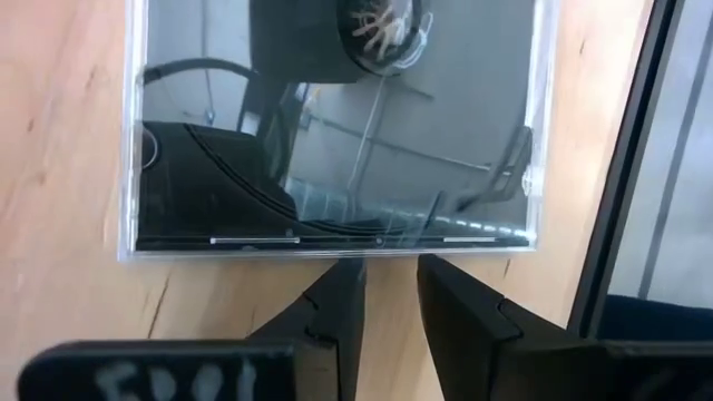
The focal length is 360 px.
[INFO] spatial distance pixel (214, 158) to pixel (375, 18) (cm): 7.1
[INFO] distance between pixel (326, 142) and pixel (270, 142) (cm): 1.9
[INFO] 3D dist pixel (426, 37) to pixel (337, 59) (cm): 3.3
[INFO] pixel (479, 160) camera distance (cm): 13.9
